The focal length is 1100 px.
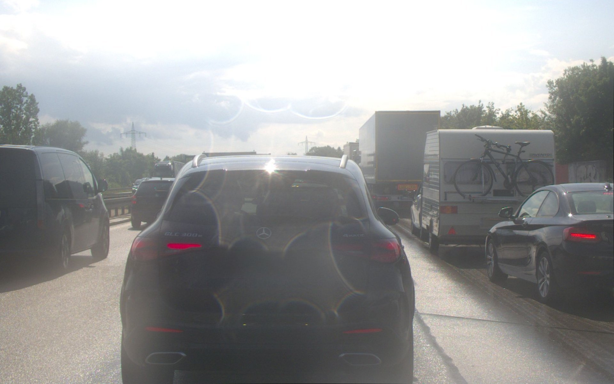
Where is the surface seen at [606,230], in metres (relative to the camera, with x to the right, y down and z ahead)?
(3.33, 0.46, 12.08)

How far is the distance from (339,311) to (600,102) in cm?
6055

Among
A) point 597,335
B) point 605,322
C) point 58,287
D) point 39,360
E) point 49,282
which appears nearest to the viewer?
point 39,360

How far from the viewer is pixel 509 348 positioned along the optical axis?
384 inches

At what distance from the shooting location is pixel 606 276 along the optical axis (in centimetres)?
1200

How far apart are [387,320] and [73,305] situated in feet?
24.2

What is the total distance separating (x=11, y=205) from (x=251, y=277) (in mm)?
10010

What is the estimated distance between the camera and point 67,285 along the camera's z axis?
50.6 feet

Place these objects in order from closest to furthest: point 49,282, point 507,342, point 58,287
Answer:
point 507,342 < point 58,287 < point 49,282

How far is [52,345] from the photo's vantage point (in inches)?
386

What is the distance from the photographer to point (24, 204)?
15.5m

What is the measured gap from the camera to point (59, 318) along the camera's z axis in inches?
468

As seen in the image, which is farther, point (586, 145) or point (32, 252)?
point (586, 145)

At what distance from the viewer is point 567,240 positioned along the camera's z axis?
40.6 feet

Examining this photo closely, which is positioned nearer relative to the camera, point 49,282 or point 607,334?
point 607,334

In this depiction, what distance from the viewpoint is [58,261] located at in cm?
1608

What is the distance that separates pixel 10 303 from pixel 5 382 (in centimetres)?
519

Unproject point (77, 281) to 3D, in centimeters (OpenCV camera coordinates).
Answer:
(-320, 130, 1538)

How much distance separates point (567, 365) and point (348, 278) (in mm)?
3530

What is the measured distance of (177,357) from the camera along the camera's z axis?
20.5ft

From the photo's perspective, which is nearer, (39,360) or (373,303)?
(373,303)

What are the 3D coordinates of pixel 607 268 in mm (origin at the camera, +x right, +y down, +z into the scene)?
(3343, 889, 12117)

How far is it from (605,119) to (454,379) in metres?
59.1
